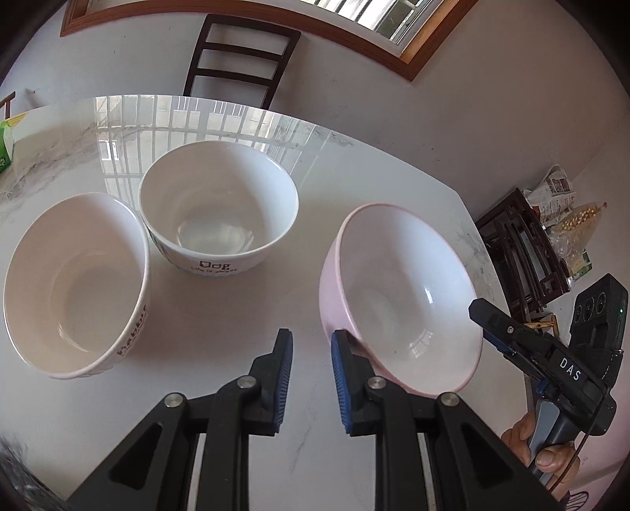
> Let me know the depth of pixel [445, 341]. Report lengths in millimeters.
Somewhere near 169 mm.
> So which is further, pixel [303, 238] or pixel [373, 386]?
Pixel [303, 238] lies farther out.
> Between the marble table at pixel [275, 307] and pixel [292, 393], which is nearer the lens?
It looks like pixel [292, 393] is nearer.
